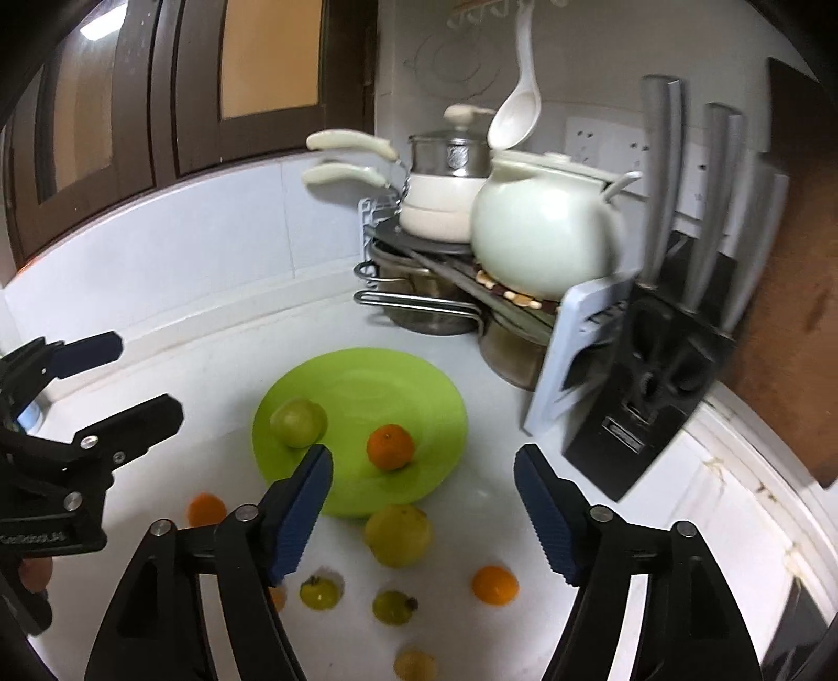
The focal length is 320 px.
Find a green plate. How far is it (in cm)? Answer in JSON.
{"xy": [365, 388], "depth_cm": 37.1}
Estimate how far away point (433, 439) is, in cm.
31.0
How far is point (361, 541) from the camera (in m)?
0.234
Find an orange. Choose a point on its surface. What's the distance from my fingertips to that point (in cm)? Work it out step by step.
Where the fingertips would meet: pixel (427, 449), depth ≈ 12.9 cm
Orange: pixel (391, 448), depth ≈ 27.1 cm
Forward = object depth − fingertip depth = 27.1 − 12.9 = 14.2 cm
Right of the fingertips ≈ -3.0 cm
Down from the fingertips ≈ 3.9 cm
Total distance = √(forward² + right² + down²) = √(14.2² + (-3.0)² + 3.9²) = 15.0 cm
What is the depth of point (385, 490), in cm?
26.2
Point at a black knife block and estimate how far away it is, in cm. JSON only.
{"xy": [624, 434], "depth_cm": 23.8}
